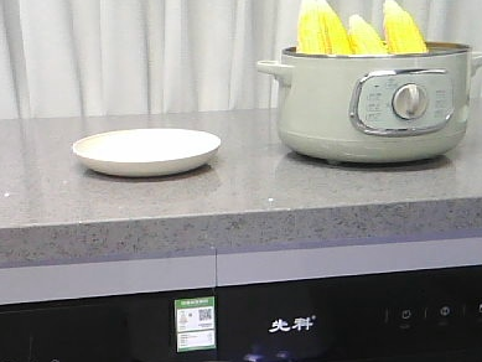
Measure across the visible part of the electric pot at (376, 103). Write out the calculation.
Real size ≈ 22.9 cm
Edge pixels: (279, 107), (467, 100)
Size in pixels = √((467 − 279)² + (107 − 100)²) = 188 px
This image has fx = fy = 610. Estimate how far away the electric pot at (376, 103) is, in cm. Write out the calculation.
Distance = focal length × real size ÷ size in pixels = 610 × 22.9 ÷ 188 = 74.3 cm
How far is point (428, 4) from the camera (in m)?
1.204
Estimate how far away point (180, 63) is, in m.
1.183
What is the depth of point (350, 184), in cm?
71.4
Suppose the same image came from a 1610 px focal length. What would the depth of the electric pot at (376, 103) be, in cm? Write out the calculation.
Distance = focal length × real size ÷ size in pixels = 1610 × 22.9 ÷ 188 = 196.1 cm
